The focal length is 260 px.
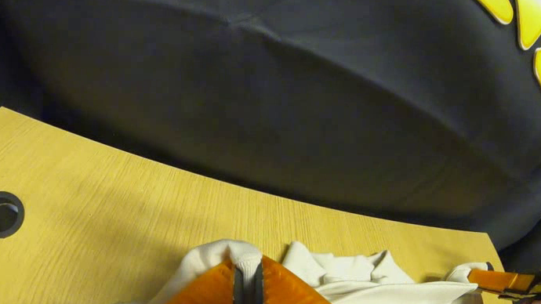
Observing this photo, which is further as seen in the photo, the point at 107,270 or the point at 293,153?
the point at 293,153

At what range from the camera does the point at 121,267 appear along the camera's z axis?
0.577ft

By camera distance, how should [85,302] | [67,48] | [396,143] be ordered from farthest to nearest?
[396,143] → [67,48] → [85,302]

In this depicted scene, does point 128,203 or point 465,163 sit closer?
point 128,203

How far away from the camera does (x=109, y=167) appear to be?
0.232m

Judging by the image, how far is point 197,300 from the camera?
0.295 feet

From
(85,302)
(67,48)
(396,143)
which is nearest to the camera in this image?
(85,302)

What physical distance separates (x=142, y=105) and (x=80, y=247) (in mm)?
173

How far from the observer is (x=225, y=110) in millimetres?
233

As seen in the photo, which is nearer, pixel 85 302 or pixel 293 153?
pixel 85 302

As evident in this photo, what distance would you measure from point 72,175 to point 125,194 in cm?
6.8

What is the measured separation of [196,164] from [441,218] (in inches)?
17.17

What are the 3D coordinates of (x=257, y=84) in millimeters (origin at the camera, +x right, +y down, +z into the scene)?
(-11, -68, 214)

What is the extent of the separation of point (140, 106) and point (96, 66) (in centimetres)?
7.0

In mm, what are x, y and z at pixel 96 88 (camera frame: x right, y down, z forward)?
(-179, -77, 207)

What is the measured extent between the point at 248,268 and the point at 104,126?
236mm

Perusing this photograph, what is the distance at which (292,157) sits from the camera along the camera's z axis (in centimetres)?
27.3

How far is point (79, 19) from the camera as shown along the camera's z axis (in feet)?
0.505

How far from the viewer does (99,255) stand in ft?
0.570

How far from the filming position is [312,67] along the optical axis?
0.204m

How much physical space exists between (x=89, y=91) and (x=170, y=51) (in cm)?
10.9

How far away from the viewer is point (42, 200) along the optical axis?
173 mm

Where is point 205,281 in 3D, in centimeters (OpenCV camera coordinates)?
(-3.1, 7.4, 10.7)
